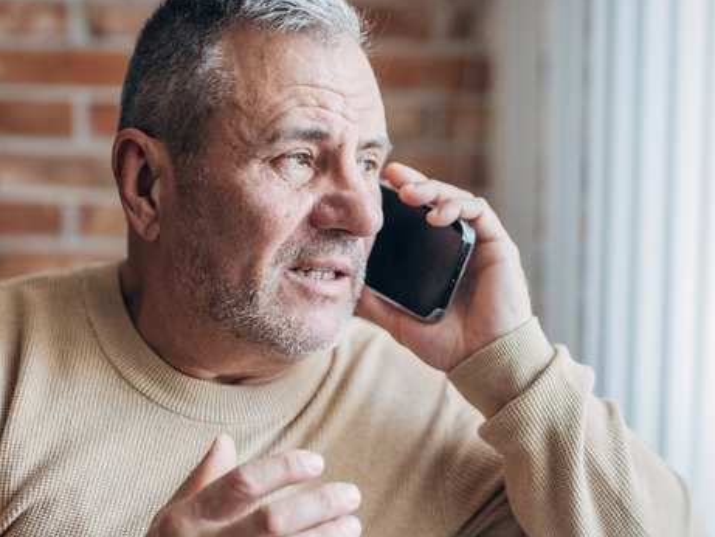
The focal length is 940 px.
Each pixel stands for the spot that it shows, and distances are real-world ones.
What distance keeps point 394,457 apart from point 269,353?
21cm

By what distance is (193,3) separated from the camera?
1084mm

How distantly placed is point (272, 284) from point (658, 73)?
70 centimetres

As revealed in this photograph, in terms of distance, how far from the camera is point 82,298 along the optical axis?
1.14 metres

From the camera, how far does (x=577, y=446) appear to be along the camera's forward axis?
3.37 ft

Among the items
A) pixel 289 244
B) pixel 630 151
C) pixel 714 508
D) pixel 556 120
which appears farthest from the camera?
pixel 556 120

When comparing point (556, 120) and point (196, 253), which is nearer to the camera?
point (196, 253)

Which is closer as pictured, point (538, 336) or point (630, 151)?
point (538, 336)

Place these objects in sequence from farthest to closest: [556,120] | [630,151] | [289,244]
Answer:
[556,120] > [630,151] > [289,244]

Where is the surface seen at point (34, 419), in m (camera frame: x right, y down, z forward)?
(-0.36, 0.17, 1.01)

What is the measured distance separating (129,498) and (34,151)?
1069mm

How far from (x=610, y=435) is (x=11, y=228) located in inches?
51.4

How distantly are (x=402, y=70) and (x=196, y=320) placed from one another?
3.45 ft

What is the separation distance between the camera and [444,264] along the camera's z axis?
115cm

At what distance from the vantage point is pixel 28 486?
98cm

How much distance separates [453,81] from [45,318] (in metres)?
1.17

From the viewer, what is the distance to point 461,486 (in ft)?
3.79

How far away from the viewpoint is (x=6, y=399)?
102 cm

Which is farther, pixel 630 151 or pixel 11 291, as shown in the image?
pixel 630 151

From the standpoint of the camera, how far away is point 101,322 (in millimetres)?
1116

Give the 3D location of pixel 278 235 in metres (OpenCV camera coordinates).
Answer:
(-0.09, -0.04, 1.03)

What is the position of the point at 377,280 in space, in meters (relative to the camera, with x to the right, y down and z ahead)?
(0.03, 0.02, 1.23)

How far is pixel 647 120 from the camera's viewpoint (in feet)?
4.64
